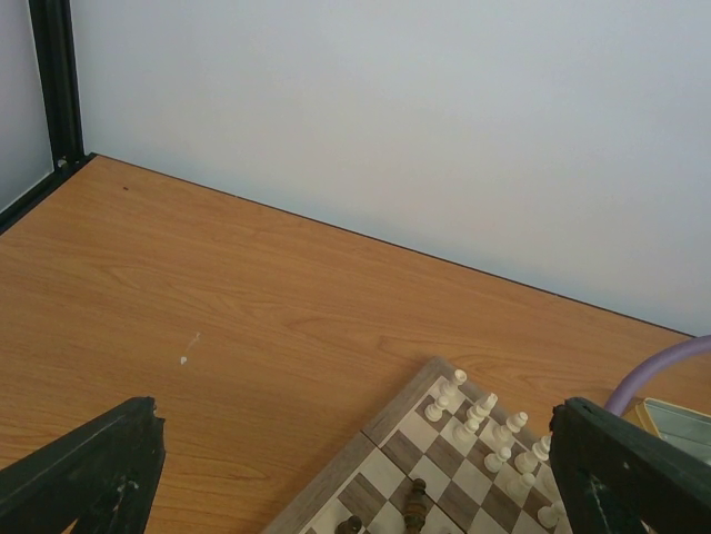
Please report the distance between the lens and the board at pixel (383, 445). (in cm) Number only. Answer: 38.0
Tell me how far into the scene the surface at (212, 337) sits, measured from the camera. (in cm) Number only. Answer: 43.8
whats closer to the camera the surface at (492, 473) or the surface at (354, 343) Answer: surface at (492, 473)
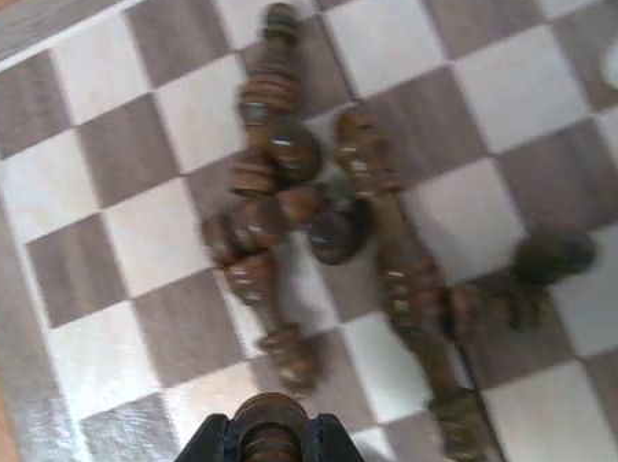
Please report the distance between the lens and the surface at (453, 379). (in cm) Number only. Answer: 14.3
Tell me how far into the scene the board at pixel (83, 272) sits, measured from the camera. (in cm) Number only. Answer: 17.0
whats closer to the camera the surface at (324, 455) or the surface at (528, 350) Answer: surface at (324, 455)
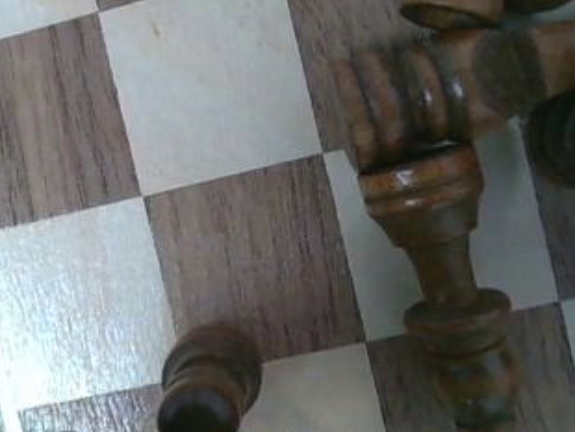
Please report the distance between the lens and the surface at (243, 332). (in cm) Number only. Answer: 11.8
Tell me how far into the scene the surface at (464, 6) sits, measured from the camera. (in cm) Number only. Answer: 10.0
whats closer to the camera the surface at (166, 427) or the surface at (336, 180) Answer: surface at (166, 427)
